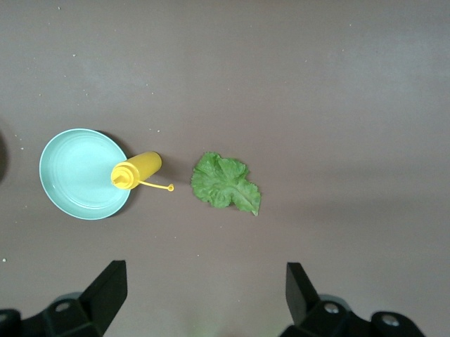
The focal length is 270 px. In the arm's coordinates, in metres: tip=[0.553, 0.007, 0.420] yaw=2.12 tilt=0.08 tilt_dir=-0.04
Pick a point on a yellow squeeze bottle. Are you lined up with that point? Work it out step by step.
Yellow squeeze bottle: at (130, 173)
Going straight down, the gripper lands at: (228, 163)
Gap right in the picture ≈ -0.154 m
Gap up in the picture ≈ 0.004 m
Picture right, in the arm's axes = (cos(yaw), sin(yaw)) = (cos(2.12), sin(2.12)) = (-0.522, 0.853)
Picture up, in the arm's axes = (-sin(yaw), cos(yaw)) = (-0.853, -0.522)
Move = gap right × picture right + gap up × picture up = -0.154 × (-0.522, 0.853) + 0.004 × (-0.853, -0.522) = (0.077, -0.133) m
New position = tip + move = (0.553, 0.007) + (0.077, -0.133) = (0.630, -0.126) m
Length of the move = √(0.077² + (-0.133)²) = 0.154 m
Lined up (within 0.02 m)? 0.154 ≥ 0.02, so no
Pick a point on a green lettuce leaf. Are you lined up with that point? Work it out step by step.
Green lettuce leaf: at (219, 182)
Going straight down, the gripper lands at: (228, 163)
Gap right in the picture ≈ -0.020 m
Gap up in the picture ≈ -0.044 m
Picture right, in the arm's axes = (cos(yaw), sin(yaw)) = (cos(2.12), sin(2.12)) = (-0.522, 0.853)
Picture up, in the arm's axes = (-sin(yaw), cos(yaw)) = (-0.853, -0.522)
Move = gap right × picture right + gap up × picture up = -0.020 × (-0.522, 0.853) + (-0.044) × (-0.853, -0.522) = (0.048, 0.006) m
New position = tip + move = (0.553, 0.007) + (0.048, 0.006) = (0.601, 0.013) m
Length of the move = √(0.048² + 0.006²) = 0.048 m
Lined up (within 0.02 m)? 0.048 ≥ 0.02, so no
